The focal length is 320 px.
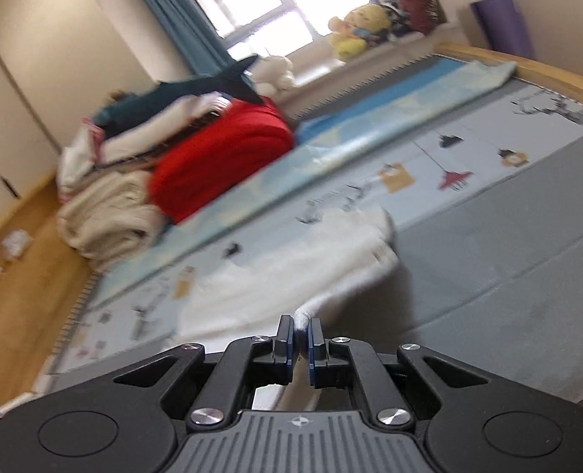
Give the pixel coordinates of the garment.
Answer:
(287,271)

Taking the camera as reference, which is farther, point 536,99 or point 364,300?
point 536,99

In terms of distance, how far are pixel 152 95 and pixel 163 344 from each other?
105.0 centimetres

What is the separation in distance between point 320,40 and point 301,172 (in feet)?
5.151

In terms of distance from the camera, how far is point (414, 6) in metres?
1.141

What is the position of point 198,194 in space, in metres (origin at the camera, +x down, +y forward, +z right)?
(-0.165, 1.199, -0.363)

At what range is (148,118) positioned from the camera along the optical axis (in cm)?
121.1

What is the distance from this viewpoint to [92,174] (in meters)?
1.209

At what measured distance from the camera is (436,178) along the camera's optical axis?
59.4 centimetres

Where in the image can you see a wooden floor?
(20,287)

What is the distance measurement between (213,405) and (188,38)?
89.75 inches

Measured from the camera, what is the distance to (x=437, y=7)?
1109mm

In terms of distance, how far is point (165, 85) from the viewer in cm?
117.6

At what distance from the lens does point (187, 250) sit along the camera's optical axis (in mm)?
1004

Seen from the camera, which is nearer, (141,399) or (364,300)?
(141,399)

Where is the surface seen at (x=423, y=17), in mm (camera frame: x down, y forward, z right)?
(-1057, 1153, 610)

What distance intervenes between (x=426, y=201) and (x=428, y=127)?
332 millimetres

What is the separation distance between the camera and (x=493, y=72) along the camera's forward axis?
2.519 ft

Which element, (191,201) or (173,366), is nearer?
(173,366)
